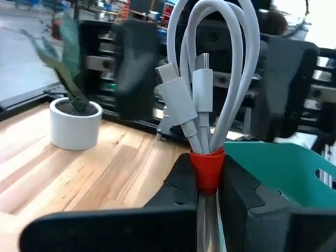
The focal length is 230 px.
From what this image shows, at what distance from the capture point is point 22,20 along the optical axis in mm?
5771

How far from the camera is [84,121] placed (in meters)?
0.461

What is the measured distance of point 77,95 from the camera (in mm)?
449

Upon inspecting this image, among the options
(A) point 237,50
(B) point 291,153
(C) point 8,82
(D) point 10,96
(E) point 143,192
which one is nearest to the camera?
(A) point 237,50

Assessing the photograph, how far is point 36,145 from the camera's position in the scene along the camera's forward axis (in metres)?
0.464

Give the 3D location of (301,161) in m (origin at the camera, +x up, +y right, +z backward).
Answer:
(-0.076, 0.288, -0.457)

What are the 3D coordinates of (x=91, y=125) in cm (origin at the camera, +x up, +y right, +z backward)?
(0.1, -15.3, -47.5)

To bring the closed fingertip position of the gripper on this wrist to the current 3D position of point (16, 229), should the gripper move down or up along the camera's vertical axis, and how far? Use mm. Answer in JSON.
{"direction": "down", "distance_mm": 112}

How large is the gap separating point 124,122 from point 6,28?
548.6cm

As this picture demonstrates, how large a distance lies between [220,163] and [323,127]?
9.6cm

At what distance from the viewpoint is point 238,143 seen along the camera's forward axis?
0.410m

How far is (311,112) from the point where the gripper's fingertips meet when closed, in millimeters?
87

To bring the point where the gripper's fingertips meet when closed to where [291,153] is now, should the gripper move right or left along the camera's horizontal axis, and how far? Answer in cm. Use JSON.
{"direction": "right", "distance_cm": 24.2}

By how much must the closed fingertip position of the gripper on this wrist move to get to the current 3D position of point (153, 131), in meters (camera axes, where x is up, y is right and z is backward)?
(0.006, -0.060, -0.511)

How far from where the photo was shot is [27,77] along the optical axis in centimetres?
289.7

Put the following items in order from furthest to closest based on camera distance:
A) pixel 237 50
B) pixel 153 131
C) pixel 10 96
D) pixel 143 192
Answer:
1. pixel 10 96
2. pixel 153 131
3. pixel 143 192
4. pixel 237 50

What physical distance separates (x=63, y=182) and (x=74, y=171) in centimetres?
3.3

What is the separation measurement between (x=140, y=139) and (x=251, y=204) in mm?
525

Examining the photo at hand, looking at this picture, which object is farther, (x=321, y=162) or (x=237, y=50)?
(x=321, y=162)

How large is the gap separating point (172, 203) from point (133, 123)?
0.567 m

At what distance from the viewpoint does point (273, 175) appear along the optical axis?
458 mm

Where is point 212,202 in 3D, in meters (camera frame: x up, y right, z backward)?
(-0.031, 0.018, -0.091)

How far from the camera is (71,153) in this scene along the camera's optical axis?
1.535ft

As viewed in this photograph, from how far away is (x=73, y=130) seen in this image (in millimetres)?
461

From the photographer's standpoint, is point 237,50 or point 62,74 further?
point 62,74

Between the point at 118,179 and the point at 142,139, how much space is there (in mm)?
171

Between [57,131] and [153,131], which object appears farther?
[153,131]
